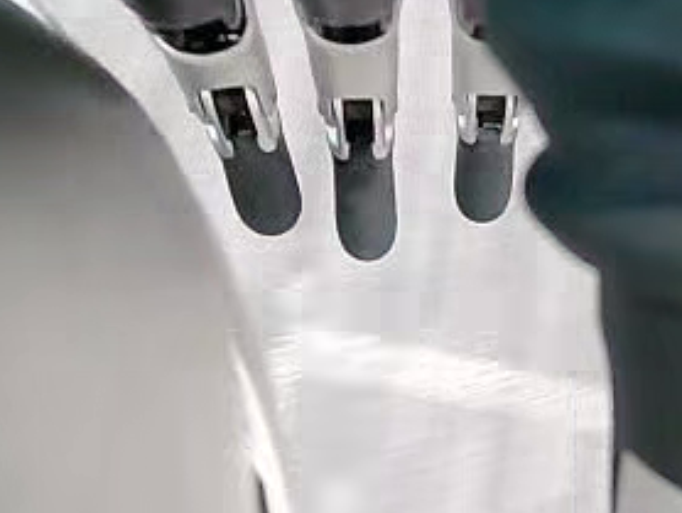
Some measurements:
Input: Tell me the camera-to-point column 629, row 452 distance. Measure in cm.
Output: 6.3
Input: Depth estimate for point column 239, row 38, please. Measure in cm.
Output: 12.4
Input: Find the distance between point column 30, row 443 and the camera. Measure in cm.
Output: 13.0
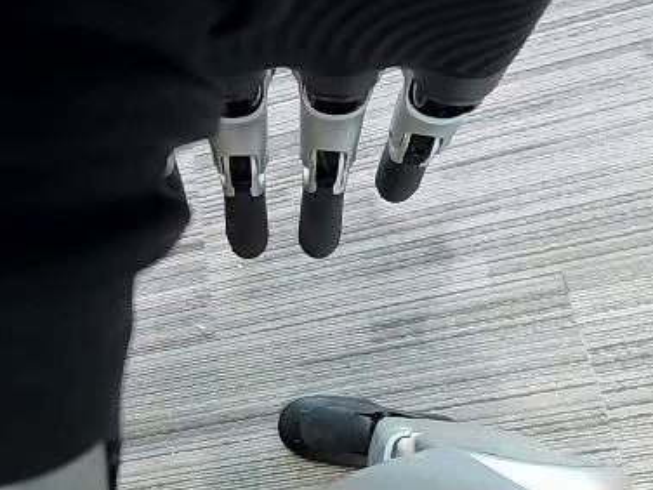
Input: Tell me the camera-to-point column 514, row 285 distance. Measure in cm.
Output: 52.4
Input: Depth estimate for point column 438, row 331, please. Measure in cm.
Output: 52.4
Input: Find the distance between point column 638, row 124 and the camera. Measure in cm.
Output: 54.8
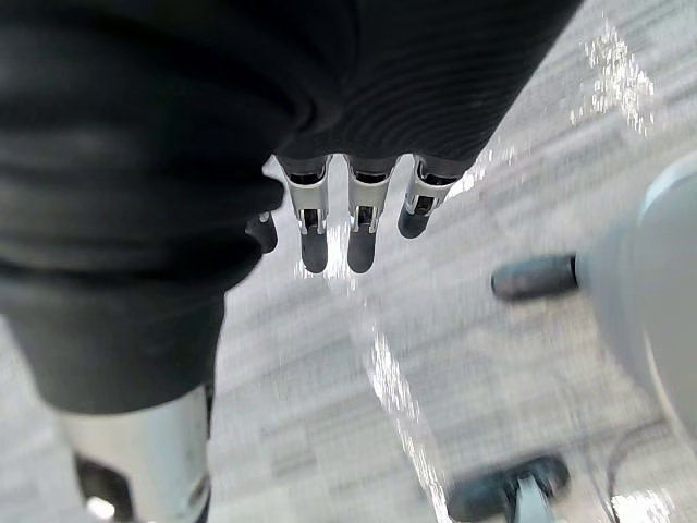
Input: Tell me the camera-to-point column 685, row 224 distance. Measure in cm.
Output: 19.6
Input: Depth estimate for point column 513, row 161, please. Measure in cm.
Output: 53.0
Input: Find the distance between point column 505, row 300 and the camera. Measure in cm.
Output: 51.1
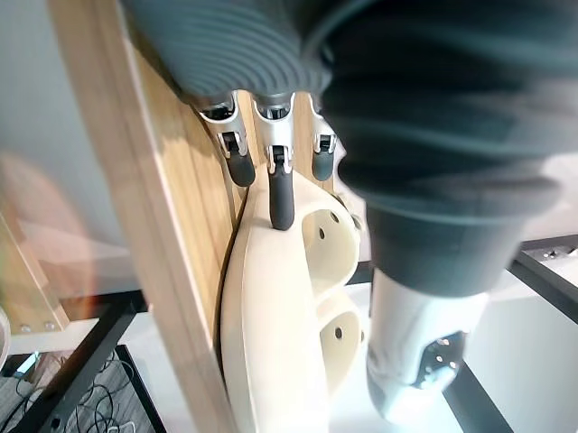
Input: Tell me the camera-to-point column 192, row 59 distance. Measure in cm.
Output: 6.4
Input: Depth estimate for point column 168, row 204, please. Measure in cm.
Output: 6.9
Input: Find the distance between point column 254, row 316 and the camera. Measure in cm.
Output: 9.4
